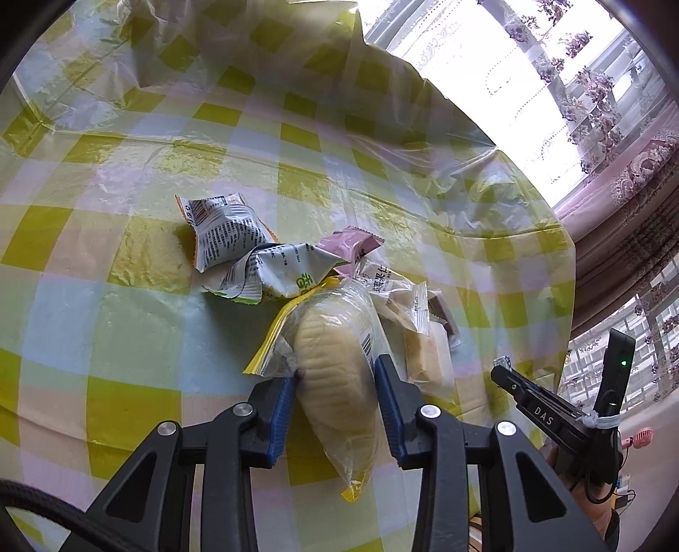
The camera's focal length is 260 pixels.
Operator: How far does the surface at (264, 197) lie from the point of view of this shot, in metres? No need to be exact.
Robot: 0.21
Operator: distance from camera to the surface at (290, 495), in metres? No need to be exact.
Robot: 0.11
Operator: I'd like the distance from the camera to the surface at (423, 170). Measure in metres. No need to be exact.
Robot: 0.40
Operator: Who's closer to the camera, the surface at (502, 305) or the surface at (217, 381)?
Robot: surface at (217, 381)
